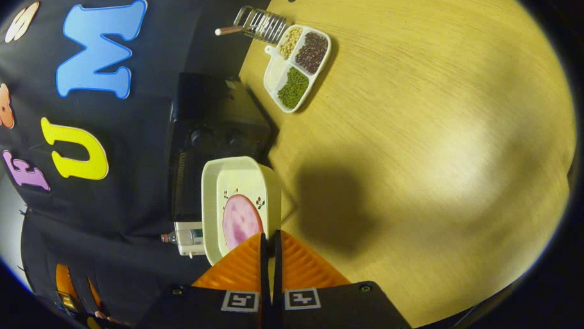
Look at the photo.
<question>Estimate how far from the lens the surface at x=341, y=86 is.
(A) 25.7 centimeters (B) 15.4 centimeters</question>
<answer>(A)</answer>
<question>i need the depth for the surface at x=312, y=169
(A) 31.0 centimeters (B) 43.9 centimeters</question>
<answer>(A)</answer>
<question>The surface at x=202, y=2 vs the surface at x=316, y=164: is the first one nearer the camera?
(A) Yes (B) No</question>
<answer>(B)</answer>
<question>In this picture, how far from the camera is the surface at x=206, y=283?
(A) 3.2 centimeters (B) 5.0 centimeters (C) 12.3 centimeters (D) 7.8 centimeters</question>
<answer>(D)</answer>
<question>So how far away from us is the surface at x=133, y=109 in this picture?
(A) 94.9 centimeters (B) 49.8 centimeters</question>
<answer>(B)</answer>
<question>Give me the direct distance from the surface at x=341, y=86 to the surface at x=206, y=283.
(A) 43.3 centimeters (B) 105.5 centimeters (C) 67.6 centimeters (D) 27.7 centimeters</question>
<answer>(D)</answer>
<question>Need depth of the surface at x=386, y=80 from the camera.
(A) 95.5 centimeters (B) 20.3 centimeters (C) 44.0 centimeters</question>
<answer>(B)</answer>
